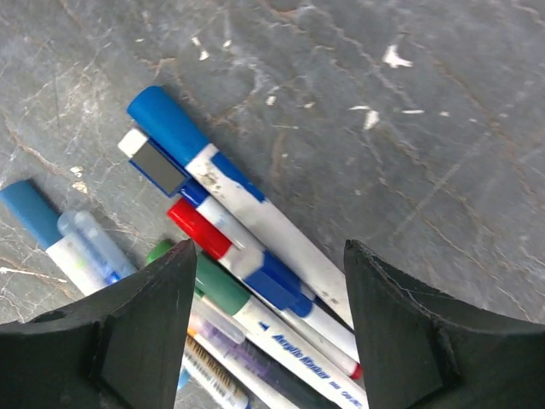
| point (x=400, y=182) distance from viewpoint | 6 in |
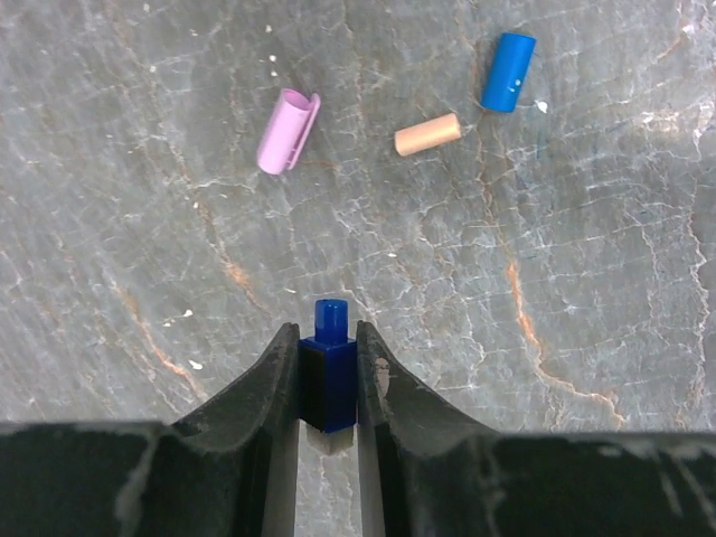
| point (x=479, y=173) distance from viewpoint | 10 in |
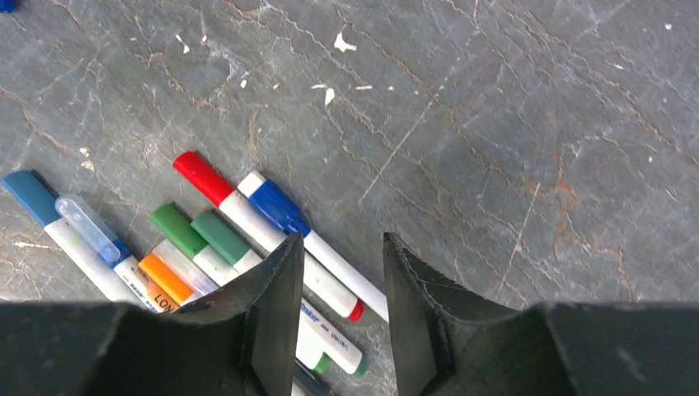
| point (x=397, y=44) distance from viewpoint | 7 in |
